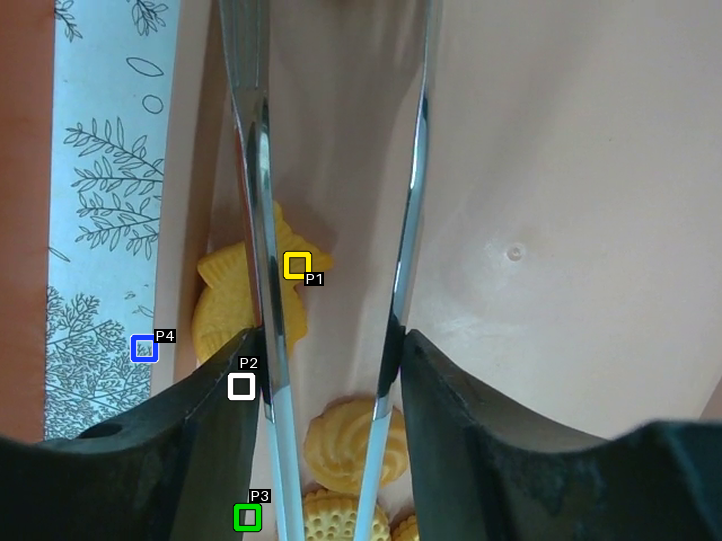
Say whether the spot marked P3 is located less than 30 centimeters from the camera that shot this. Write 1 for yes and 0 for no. 1
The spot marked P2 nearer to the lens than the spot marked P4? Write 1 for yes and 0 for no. 1
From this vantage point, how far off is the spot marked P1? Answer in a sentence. The distance between the camera and the spot marked P1 comes out to 15.1 centimeters.
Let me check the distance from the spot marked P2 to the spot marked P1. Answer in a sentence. A straight line from the spot marked P2 to the spot marked P1 would be 5.1 centimeters long.
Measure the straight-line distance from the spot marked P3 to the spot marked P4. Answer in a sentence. The distance from the spot marked P3 to the spot marked P4 is 8.0 centimeters.
